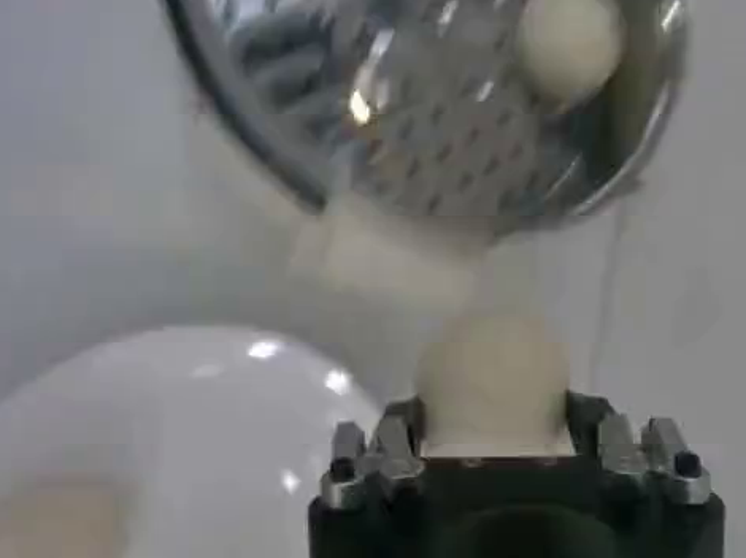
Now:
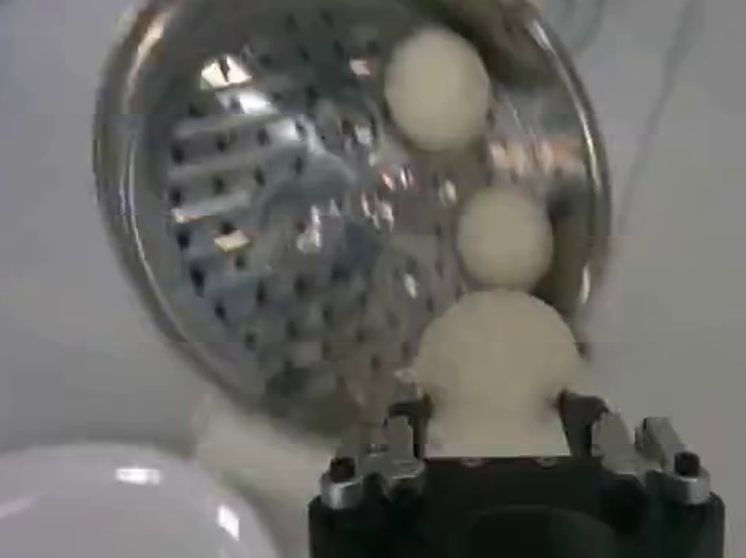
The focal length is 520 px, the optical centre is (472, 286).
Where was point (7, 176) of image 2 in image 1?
[37, 51]
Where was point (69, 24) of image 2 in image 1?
out of view
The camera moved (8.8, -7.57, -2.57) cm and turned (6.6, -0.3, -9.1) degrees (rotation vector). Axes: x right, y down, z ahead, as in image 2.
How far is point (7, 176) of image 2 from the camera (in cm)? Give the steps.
In image 1: (37, 51)
Lens distortion: too large to triangulate
Estimated depth: about 38.1 cm
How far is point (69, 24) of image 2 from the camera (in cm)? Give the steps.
In image 1: out of view, so can't triangulate
Estimated depth: about 40.5 cm
